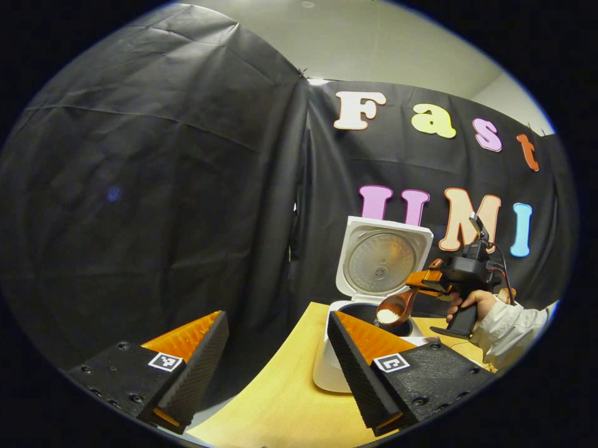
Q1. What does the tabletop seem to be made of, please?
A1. The tabletop seems to be made of wood.

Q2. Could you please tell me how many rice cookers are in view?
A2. There is one rice cooker in view.

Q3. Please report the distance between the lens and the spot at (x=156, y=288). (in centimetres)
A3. 33.7cm.

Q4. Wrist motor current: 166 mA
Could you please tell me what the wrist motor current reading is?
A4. The wrist motor current is 166 mA.

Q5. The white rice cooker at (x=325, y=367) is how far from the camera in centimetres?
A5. 27.1cm.

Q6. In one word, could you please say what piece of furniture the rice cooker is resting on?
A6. Table

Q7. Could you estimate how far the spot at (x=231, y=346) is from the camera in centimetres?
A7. 60.0cm.

